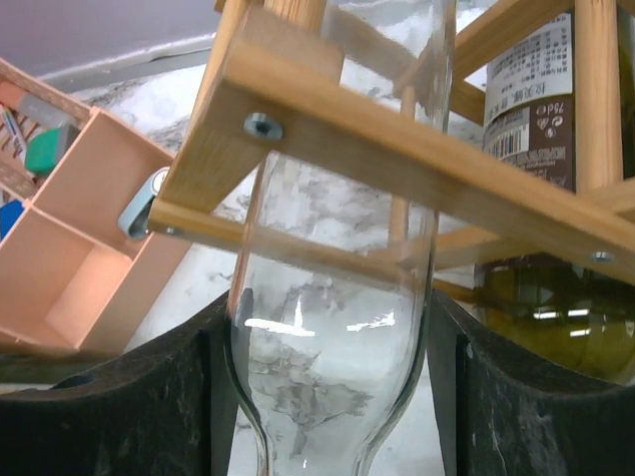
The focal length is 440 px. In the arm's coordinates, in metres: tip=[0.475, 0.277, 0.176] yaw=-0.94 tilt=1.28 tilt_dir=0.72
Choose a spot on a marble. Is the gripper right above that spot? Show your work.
Marble: at (152, 100)
Going straight down, the gripper lands at: (338, 298)
Offset right in the image ~ -0.243 m
Offset up in the image ~ 0.261 m
Image right, in the arm's axes = (cos(yaw), sin(yaw)) = (cos(-0.94), sin(-0.94)) = (0.590, -0.808)
Image up, in the arm's axes = (-sin(yaw), cos(yaw)) = (0.808, 0.590)
Move = offset right * image right + offset up * image up = -0.243 * (0.590, -0.808) + 0.261 * (0.808, 0.590) = (0.068, 0.350) m
Goal = tip + move = (0.475, 0.277) + (0.068, 0.350) = (0.543, 0.627) m
Distance to move = sqrt(0.068**2 + 0.350**2) = 0.357 m
Lined up (within 0.02 m)? 0.357 >= 0.02, so no
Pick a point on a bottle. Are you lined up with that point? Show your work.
Bottle: at (574, 315)
Going straight down, the gripper lands at: (338, 298)
Offset right in the image ~ 0.083 m
Offset up in the image ~ 0.000 m
Image right, in the arm's axes = (cos(yaw), sin(yaw)) = (cos(-0.94), sin(-0.94)) = (0.590, -0.808)
Image up, in the arm's axes = (-sin(yaw), cos(yaw)) = (0.808, 0.590)
Move = offset right * image right + offset up * image up = 0.083 * (0.590, -0.808) + 0.000 * (0.808, 0.590) = (0.049, -0.067) m
Goal = tip + move = (0.475, 0.277) + (0.049, -0.067) = (0.524, 0.210) m
Distance to move = sqrt(0.049**2 + (-0.067)**2) = 0.083 m
Lined up (within 0.02 m)? 0.083 >= 0.02, so no
